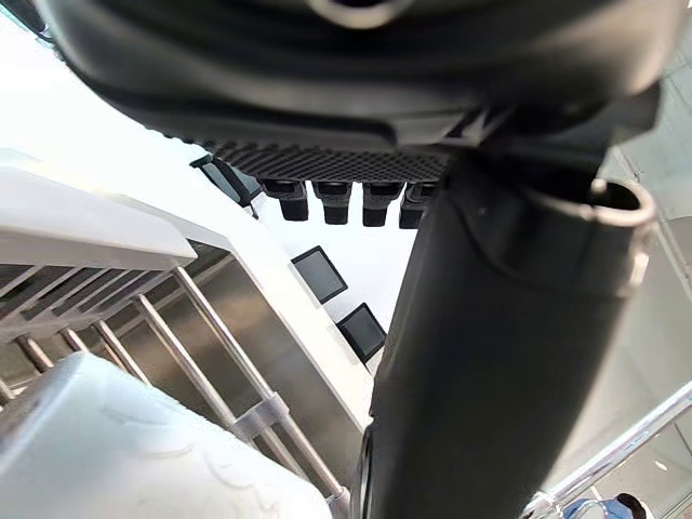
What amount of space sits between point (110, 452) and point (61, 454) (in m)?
0.011

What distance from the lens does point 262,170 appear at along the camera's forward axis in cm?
7.9

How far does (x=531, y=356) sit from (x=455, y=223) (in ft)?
0.071

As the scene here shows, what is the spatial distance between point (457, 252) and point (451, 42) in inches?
1.01

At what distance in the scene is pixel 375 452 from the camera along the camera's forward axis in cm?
7.0

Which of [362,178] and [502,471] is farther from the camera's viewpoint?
[362,178]

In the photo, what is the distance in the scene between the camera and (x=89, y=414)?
0.299 ft

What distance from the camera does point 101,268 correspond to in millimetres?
156

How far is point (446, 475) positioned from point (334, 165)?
0.065 metres

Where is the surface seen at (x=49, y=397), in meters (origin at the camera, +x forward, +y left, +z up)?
(0.088, 0.087, -0.034)

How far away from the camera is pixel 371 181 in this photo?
0.081 metres

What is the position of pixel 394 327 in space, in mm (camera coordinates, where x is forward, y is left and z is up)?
(64, -6, -10)

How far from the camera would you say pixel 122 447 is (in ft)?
0.305

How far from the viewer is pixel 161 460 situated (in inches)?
3.85

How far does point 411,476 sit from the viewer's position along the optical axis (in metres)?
0.061

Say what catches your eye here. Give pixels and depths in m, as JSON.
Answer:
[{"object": "cup", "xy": [130, 455], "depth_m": 0.093}]

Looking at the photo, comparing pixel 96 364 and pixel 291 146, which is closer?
pixel 291 146
